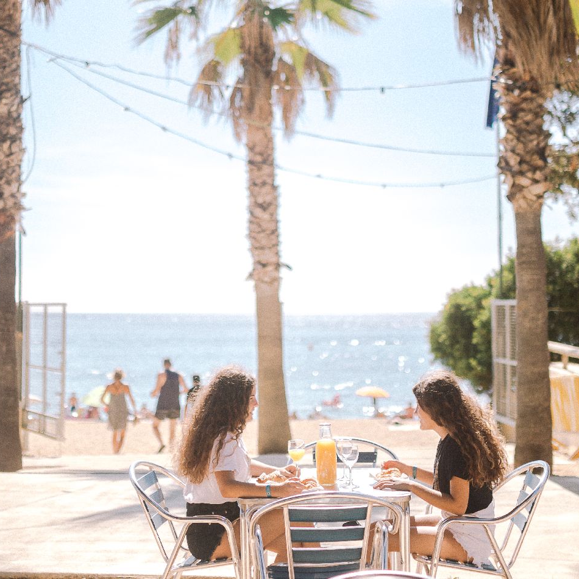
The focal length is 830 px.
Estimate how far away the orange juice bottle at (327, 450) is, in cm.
364.6
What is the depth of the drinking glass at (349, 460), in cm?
374.4
